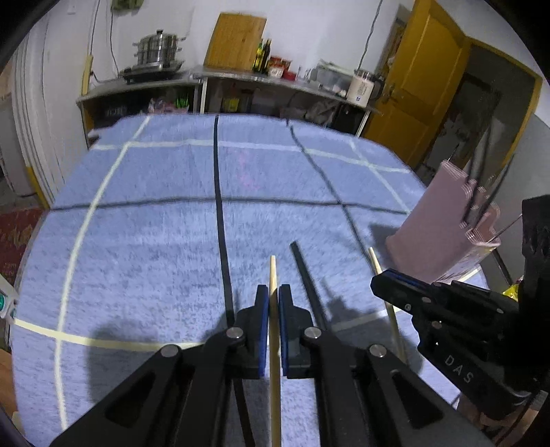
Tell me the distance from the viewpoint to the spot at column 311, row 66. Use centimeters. 114.6 cm
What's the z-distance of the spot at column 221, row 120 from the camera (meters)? 0.387 m
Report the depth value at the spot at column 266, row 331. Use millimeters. 83 mm
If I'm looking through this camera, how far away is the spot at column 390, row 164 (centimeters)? 46.5 cm
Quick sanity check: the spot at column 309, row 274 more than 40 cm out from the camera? no
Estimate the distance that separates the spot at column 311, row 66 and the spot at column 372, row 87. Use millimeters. 498 mm
